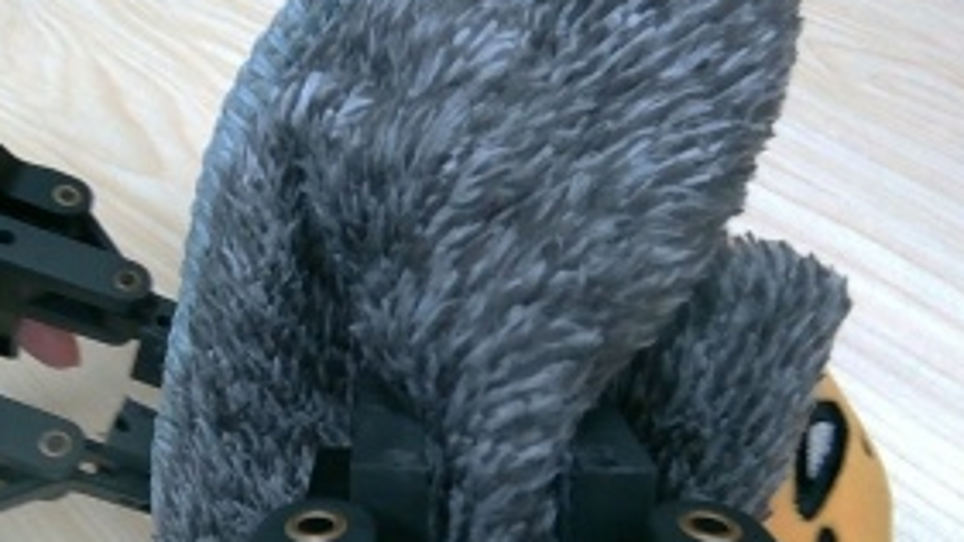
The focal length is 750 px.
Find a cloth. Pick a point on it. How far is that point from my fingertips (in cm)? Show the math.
Where the fingertips would meet: at (466, 403), depth ≈ 11.2 cm
Cloth: at (488, 207), depth ≈ 7.8 cm
Ahead = object depth - fingertip depth = 7.8 - 11.2 = -3.4 cm
Right of the fingertips ≈ 0.0 cm
Down from the fingertips ≈ -2.2 cm
Total distance = √(ahead² + right² + down²) = √((-3.4)² + 0.0² + (-2.2)²) = 4.0 cm
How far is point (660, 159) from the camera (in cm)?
7.6
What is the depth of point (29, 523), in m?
0.230
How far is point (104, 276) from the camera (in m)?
0.156
